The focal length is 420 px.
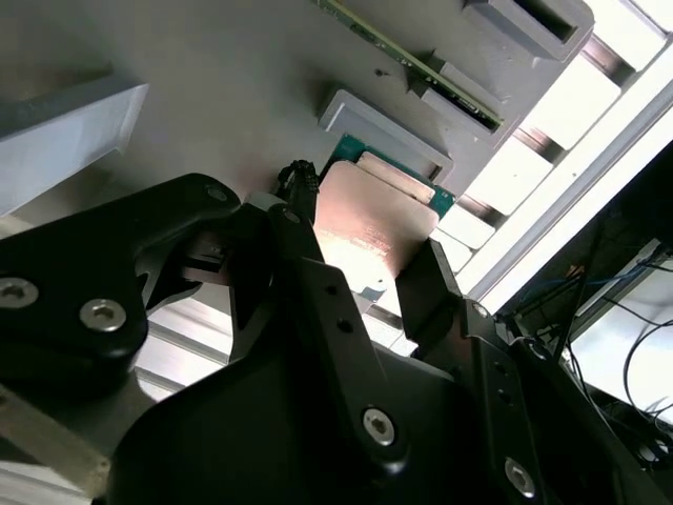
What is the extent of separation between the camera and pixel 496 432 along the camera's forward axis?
75mm

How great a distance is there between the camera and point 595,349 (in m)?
1.204

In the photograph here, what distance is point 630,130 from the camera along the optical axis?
18.6 cm

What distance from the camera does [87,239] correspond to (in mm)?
79

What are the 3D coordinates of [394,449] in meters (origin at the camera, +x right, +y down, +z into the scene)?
(0.009, 0.030, 0.063)

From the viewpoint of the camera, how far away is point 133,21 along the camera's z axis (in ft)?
0.523

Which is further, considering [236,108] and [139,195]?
[236,108]

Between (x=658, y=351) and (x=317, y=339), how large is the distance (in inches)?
59.45

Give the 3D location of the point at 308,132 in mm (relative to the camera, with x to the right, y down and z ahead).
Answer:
(-11, -51, 180)

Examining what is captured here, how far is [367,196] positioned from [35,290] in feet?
0.326

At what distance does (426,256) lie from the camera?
148 mm

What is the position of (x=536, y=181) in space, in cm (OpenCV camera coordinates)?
(9.7, -3.3, 19.9)

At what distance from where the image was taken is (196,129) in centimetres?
18.0

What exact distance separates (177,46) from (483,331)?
154 mm

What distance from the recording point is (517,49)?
0.162m

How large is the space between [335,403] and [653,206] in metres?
1.110

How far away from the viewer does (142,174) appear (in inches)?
7.50

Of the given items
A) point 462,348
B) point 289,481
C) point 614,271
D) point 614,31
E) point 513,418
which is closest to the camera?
point 289,481

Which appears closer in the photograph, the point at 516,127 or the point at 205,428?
the point at 205,428

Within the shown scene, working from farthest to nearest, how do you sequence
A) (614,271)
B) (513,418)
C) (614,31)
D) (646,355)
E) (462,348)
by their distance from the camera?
(646,355)
(614,271)
(614,31)
(462,348)
(513,418)

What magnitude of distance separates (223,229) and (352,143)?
0.183 feet

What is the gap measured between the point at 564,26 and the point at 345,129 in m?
0.083

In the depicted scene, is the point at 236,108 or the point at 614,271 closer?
the point at 236,108
